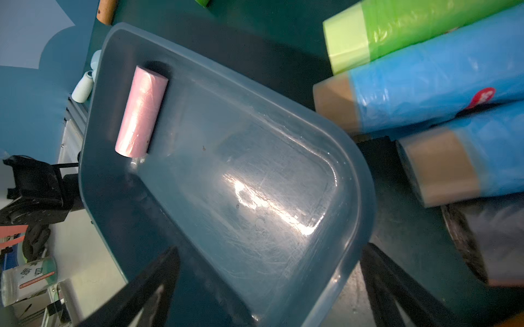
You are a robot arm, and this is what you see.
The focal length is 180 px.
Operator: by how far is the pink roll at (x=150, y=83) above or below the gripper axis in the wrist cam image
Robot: Up 5.8 cm.
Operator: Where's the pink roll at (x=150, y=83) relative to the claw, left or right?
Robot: Left.
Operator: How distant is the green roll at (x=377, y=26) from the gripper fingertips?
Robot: 15.4 cm.
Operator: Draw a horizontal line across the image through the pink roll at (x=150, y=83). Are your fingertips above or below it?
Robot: Below.
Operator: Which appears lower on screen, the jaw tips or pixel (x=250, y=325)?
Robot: Pixel (x=250, y=325).
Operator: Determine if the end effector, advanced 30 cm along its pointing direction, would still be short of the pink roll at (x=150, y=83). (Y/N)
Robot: N.
